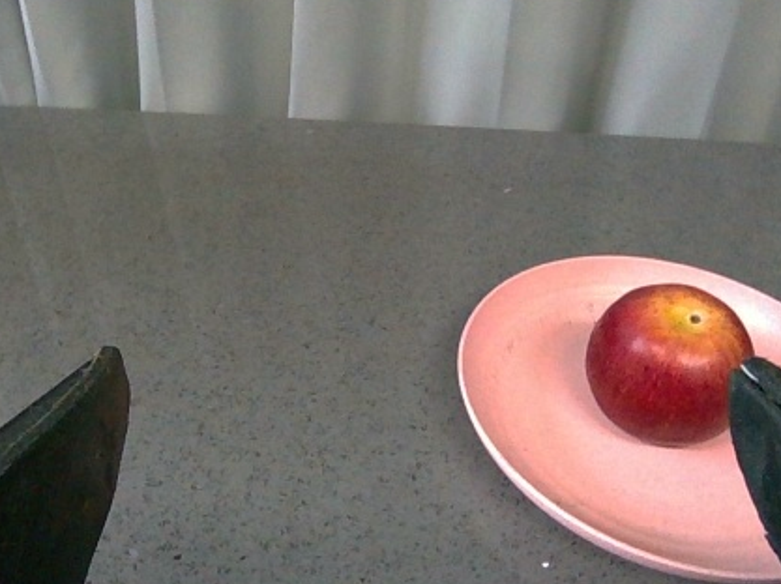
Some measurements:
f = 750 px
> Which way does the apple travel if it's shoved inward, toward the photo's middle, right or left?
left
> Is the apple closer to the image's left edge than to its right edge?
no
